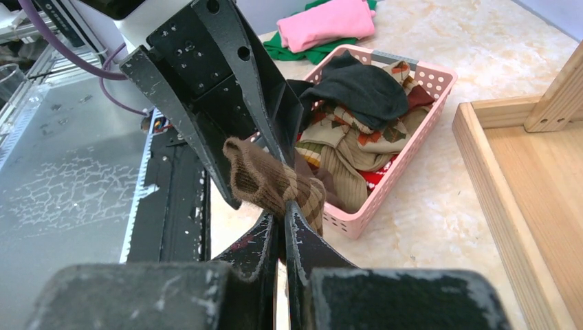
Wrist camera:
Depth estimate for the spot at 52,108, please.
A. 745mm
B. 3155mm
C. 1533mm
Answer: A
Depth estimate for the spot at 361,190, please.
A. 407mm
B. 756mm
C. 219mm
D. 118mm
Answer: A
Depth estimate for the spot at 395,57, please.
A. 481mm
B. 995mm
C. 2055mm
Answer: A
Depth estimate for the spot at 352,208, please.
A. 397mm
B. 831mm
C. 1739mm
D. 3637mm
Answer: A
Depth estimate for the spot at 478,163, please.
A. 84mm
B. 140mm
C. 387mm
D. 233mm
Answer: C
Depth estimate for the spot at 548,52, please.
A. 537mm
B. 142mm
C. 221mm
D. 344mm
Answer: A
Has the spot at 186,14 got more than 130mm of space between it and the camera?
A. No
B. Yes
Answer: B
